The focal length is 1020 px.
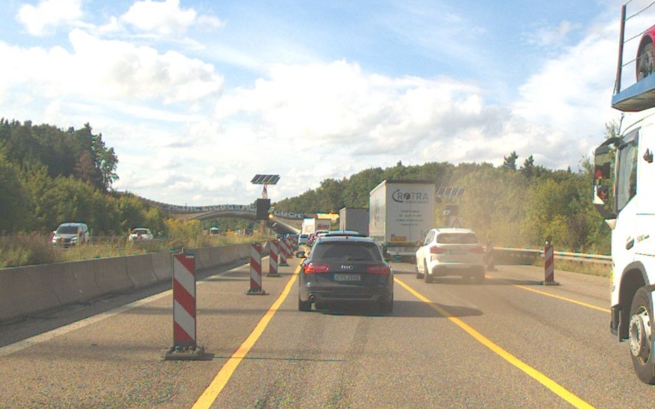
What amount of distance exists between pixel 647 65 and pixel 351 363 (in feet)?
15.2

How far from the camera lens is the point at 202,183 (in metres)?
12.7

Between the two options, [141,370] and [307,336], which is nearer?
[141,370]

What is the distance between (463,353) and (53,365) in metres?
5.07

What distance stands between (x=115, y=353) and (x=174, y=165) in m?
2.30

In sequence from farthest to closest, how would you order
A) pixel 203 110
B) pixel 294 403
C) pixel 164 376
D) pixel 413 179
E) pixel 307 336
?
pixel 413 179
pixel 307 336
pixel 203 110
pixel 164 376
pixel 294 403

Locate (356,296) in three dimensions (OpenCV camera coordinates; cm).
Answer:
(55, 164, 1888)

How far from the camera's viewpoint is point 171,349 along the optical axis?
12416mm

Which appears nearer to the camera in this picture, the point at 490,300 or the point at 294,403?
the point at 294,403

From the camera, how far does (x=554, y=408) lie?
8870mm

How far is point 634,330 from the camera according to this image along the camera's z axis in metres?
11.0

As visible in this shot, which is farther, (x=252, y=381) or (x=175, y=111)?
(x=175, y=111)

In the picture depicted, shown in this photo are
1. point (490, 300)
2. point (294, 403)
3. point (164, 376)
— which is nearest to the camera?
point (294, 403)

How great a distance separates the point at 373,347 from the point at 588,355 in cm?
283

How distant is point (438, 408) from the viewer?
8857 mm

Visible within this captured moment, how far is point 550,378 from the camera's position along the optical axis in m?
10.9

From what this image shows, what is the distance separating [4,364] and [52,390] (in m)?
2.07

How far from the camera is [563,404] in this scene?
9226 mm

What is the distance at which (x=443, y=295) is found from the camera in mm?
25763

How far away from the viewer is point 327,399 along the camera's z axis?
9.41 metres

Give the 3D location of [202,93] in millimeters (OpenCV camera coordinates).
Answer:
(-1509, -1278, 12469)

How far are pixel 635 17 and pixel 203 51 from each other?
509 centimetres

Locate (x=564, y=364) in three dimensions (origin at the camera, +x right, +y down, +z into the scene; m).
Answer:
(2.82, 1.81, 11.99)
